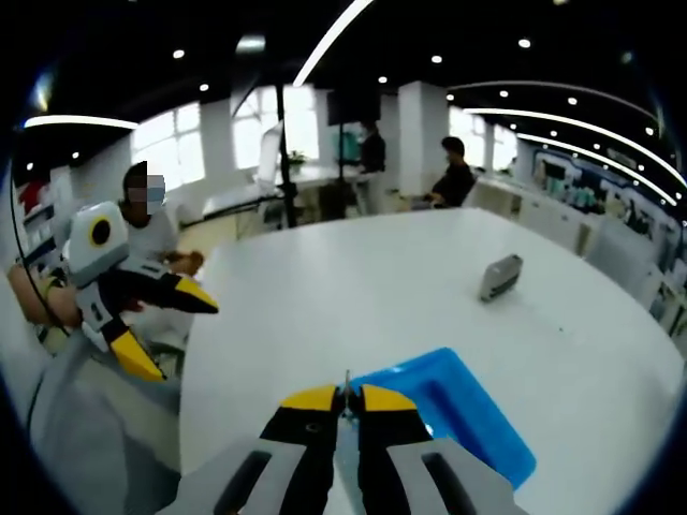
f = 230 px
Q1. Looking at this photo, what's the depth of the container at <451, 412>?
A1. 0.6 ft.

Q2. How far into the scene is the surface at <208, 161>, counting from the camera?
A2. 9.8 ft.

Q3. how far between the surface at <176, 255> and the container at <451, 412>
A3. 3.7 ft.

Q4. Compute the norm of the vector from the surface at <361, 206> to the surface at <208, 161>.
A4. 9.6 ft.

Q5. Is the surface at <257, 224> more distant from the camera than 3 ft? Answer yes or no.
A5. Yes.

